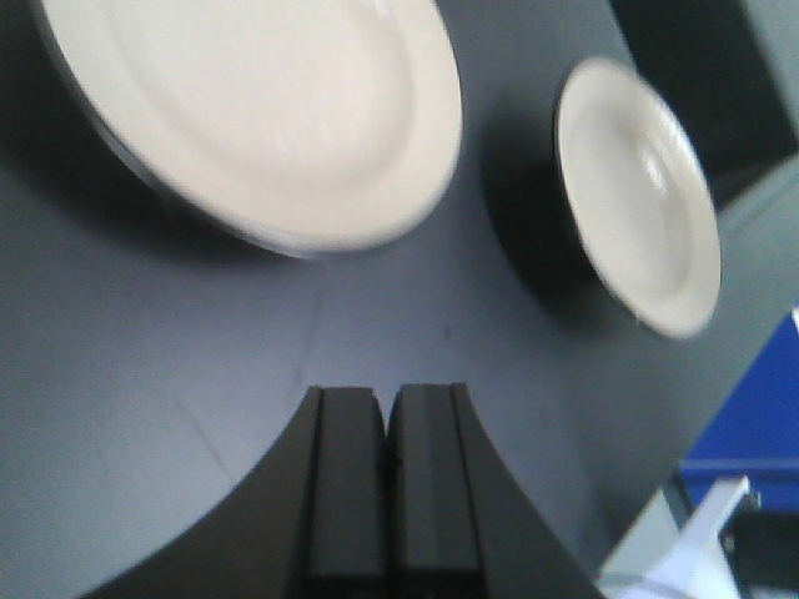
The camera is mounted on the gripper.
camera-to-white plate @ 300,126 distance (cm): 29.1
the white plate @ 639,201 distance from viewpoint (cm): 49.6
